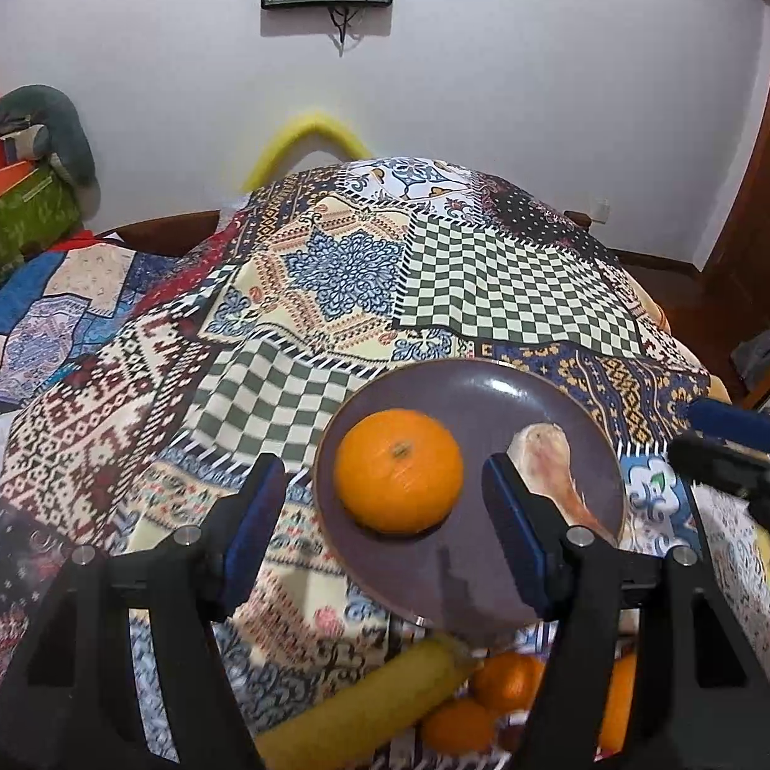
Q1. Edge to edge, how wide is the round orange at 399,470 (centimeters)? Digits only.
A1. 6.6

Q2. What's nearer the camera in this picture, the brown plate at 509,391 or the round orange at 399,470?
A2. round orange

